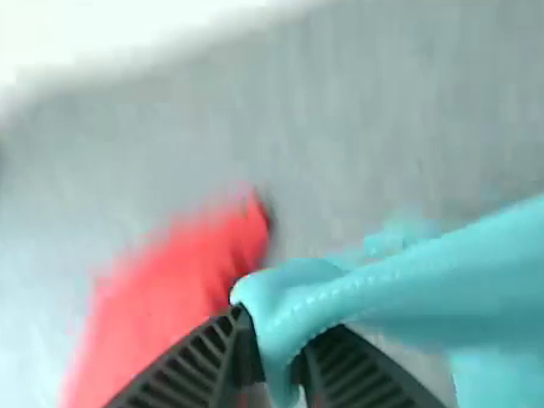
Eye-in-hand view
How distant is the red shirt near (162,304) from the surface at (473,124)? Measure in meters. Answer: The vector from the surface at (473,124) to the red shirt near (162,304) has a length of 0.252 m.
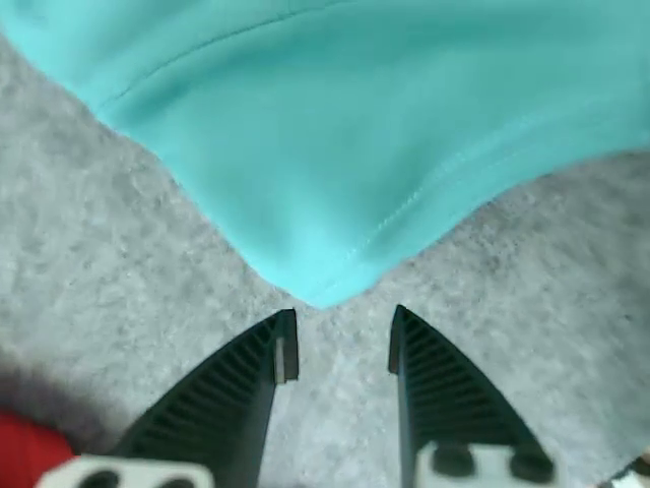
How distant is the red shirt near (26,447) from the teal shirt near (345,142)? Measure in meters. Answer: The vector from the teal shirt near (345,142) to the red shirt near (26,447) has a length of 0.168 m.
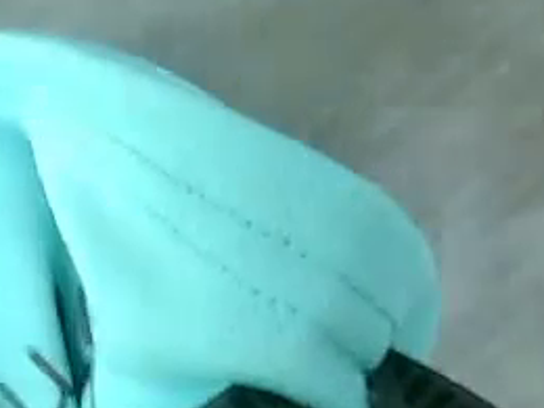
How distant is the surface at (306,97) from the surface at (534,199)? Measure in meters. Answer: The vector from the surface at (534,199) to the surface at (306,97) has a length of 0.053 m.
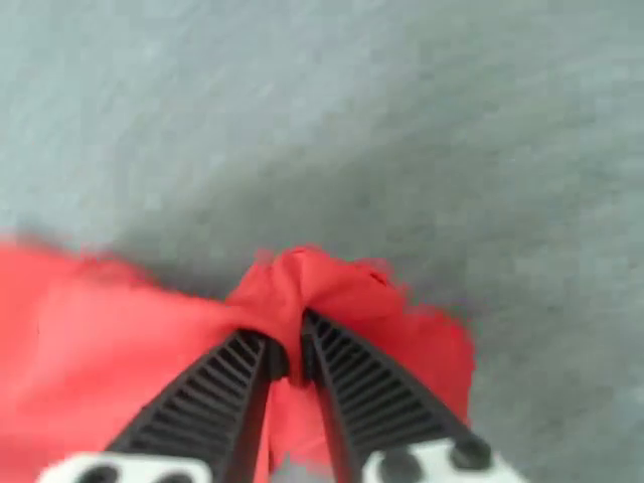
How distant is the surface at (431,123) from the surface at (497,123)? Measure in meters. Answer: The vector from the surface at (497,123) to the surface at (431,123) has a length of 0.034 m.
